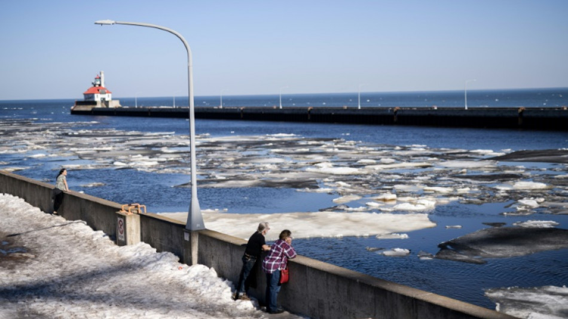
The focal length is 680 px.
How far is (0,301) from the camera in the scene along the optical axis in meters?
13.5

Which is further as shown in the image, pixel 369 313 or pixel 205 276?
pixel 205 276

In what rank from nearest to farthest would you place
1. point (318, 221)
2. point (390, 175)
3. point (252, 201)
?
point (318, 221) < point (252, 201) < point (390, 175)

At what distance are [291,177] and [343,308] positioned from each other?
23.6m

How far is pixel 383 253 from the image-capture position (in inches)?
746

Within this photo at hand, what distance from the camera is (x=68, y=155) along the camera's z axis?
53188 mm

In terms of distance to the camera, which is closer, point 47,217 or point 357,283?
point 357,283

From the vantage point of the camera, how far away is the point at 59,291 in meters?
14.4

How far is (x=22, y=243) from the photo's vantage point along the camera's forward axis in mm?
19281

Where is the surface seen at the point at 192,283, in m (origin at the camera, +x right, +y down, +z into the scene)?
(-2.02, 2.72, 15.02)

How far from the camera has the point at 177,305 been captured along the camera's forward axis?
43.8 feet

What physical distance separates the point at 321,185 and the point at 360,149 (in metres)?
21.8

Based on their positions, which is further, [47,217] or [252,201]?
[252,201]

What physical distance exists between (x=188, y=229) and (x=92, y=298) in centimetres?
302

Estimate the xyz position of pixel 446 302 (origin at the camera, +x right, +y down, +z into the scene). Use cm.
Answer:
(240, 210, 1005)

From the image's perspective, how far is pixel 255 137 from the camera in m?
71.2

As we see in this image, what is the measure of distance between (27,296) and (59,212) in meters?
9.83

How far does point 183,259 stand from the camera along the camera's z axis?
16453 mm

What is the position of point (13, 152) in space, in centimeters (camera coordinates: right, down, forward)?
(-2282, -61, 5766)

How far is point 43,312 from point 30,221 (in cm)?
1080

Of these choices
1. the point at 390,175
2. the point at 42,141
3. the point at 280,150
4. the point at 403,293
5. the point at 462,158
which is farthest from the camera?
the point at 42,141

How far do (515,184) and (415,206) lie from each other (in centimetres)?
749

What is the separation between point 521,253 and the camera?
18469mm
